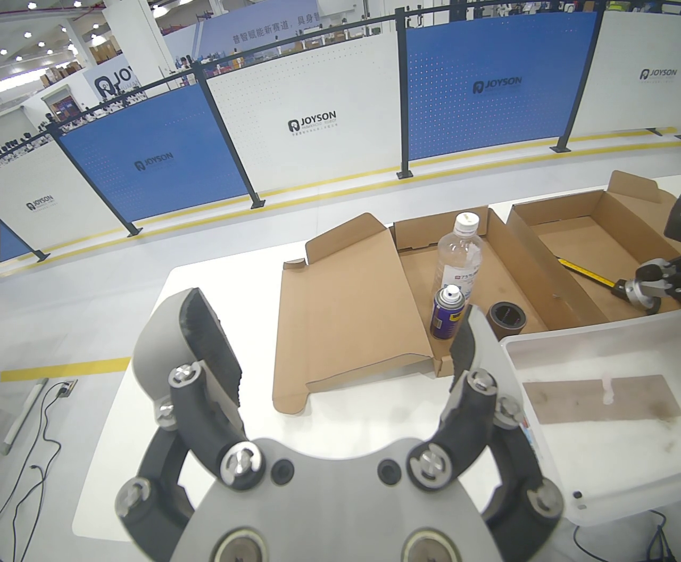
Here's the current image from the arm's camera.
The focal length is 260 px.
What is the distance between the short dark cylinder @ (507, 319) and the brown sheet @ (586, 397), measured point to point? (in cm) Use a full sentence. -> Measured in 3D, the distance from the short dark cylinder @ (507, 319) to the brown sheet @ (586, 397) is 15 centimeters.
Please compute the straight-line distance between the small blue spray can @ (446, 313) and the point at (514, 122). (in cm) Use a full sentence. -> The Euclidean distance from the small blue spray can @ (446, 313) to the point at (514, 122) measures 269 centimeters.
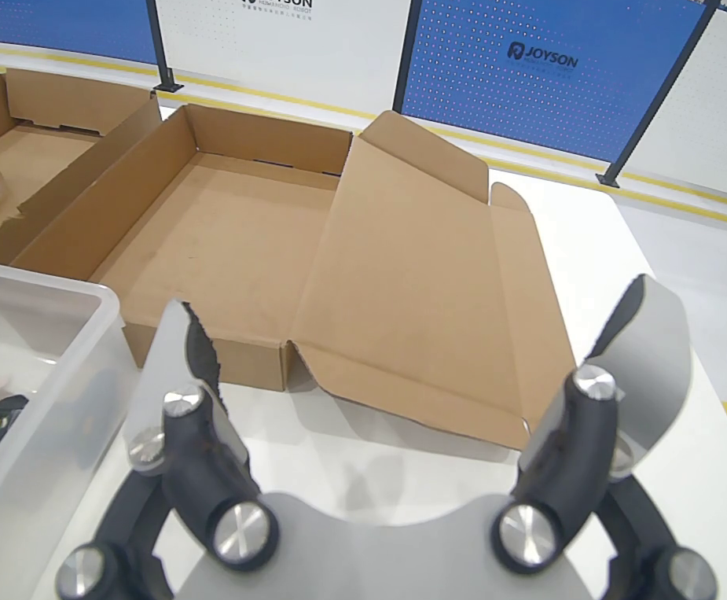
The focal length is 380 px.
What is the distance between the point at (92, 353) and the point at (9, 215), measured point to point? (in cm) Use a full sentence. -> Measured in 3D, the distance from the point at (92, 353) to the point at (9, 215) is 31 centimeters.
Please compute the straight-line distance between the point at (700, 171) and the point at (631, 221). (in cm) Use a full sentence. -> The Euclidean distance from the point at (700, 171) to the point at (631, 221) measures 80 centimeters.
